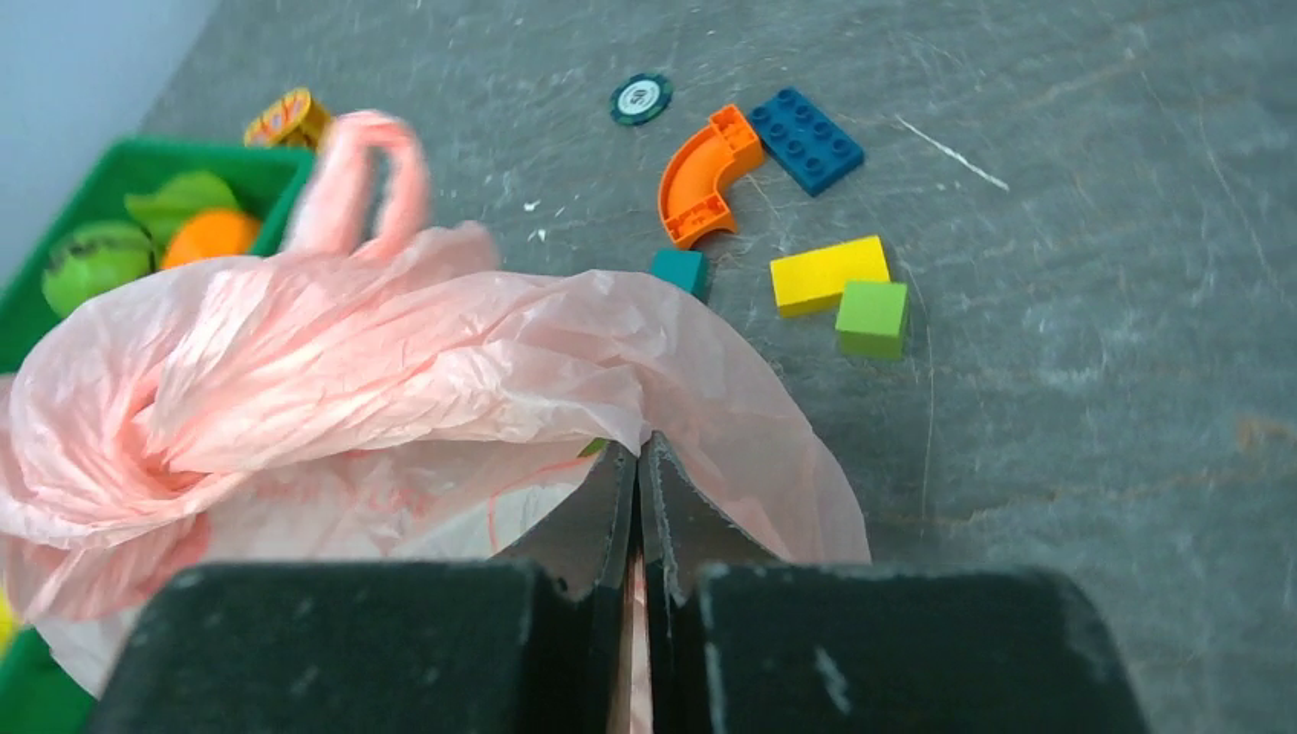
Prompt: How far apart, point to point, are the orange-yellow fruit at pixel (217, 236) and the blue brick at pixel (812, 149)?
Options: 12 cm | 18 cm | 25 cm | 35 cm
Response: 35 cm

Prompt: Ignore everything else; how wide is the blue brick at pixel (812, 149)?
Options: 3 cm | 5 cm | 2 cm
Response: 3 cm

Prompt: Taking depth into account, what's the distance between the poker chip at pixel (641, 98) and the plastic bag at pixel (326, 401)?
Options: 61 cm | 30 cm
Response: 30 cm

